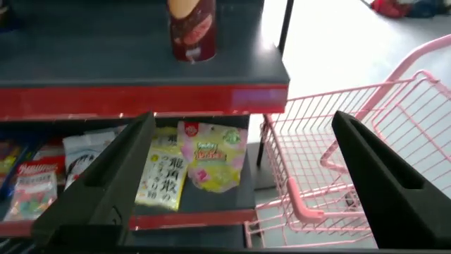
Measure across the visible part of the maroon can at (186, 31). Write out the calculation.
Physical span ~ 5.9 cm
Edge pixels: (170, 31), (215, 31)
Apparent span = 215 - 170 = 45 px
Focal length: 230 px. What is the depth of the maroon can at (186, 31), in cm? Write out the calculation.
Depth = focal length * physical span / apparent span = 230 * 5.9 / 45 = 30.2 cm
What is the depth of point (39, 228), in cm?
6.1
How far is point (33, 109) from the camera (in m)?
0.29
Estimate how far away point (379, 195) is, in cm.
8.5
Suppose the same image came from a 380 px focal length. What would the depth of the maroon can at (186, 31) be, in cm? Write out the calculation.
Depth = focal length * physical span / apparent span = 380 * 5.9 / 45 = 49.8 cm
